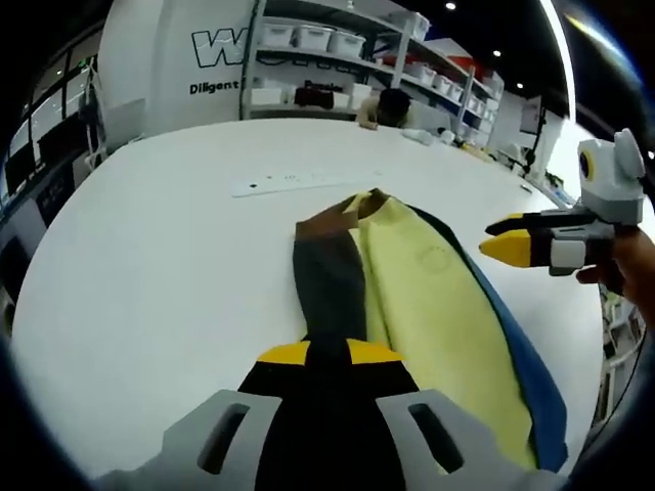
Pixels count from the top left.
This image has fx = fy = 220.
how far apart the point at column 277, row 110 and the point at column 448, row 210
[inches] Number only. 82.6
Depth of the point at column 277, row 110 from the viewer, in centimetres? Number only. 181.6
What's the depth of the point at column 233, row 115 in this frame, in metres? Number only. 1.828
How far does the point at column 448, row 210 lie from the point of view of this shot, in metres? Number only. 0.325
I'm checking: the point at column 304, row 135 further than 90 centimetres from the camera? no
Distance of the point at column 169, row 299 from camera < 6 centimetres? no
